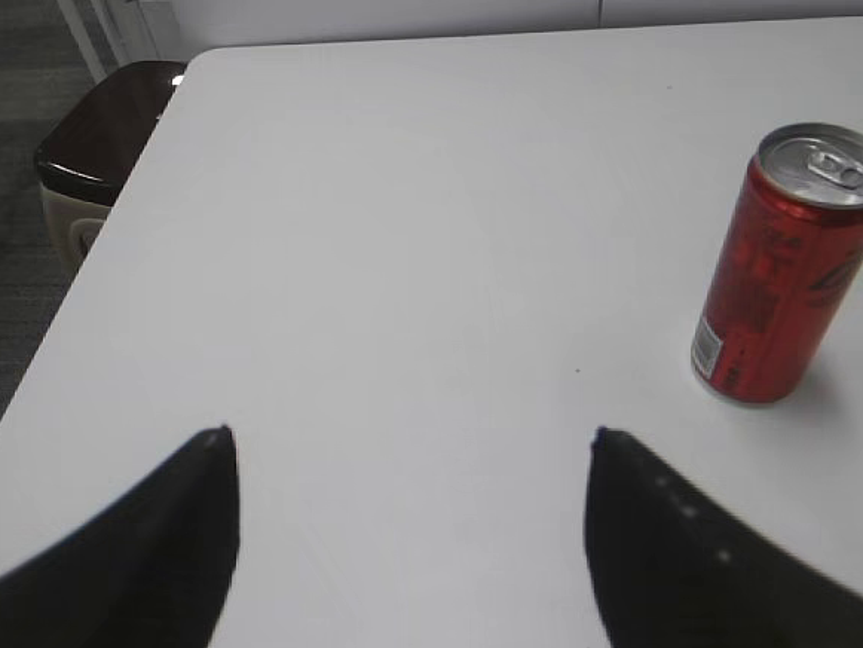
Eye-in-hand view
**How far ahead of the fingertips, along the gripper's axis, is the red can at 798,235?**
The red can at 798,235 is 19.2 cm ahead.

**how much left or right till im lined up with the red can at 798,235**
It comes to 16.2 cm to the right.

